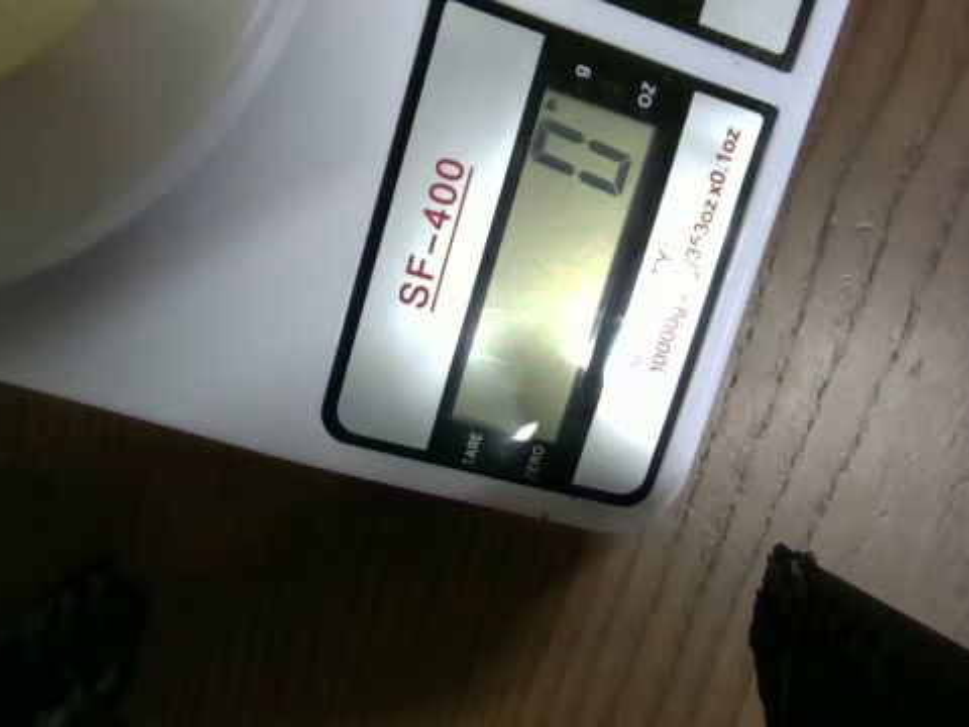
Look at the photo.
Carrying the scale at pixel 418,301 to the display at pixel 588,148 means a horizontal move to the right in the frame.
For the display versus the scale at pixel 418,301 in the camera frame, the vertical direction is up.
